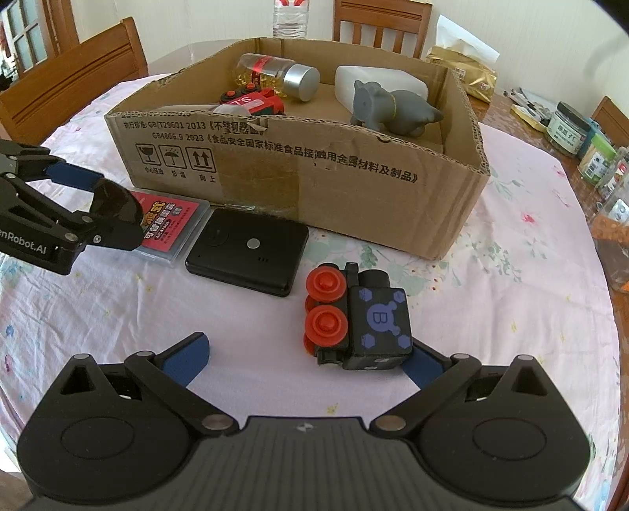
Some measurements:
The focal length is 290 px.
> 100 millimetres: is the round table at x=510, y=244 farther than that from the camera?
yes
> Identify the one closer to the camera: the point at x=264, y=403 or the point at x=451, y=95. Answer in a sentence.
Looking at the point at x=264, y=403 and the point at x=451, y=95, what sits nearer the lens is the point at x=264, y=403.
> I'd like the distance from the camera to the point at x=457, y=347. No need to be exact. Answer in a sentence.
Along the camera's viewing axis, the point at x=457, y=347 is 150 millimetres out.
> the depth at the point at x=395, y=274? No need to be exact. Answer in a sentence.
Relative to the camera, the point at x=395, y=274 sits at a depth of 178 millimetres.
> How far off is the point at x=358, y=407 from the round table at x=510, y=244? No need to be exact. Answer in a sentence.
Taking depth into account, the round table at x=510, y=244 and the point at x=358, y=407 are 177 millimetres apart.
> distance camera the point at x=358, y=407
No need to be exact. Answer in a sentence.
The picture puts the point at x=358, y=407 at a depth of 134 millimetres.
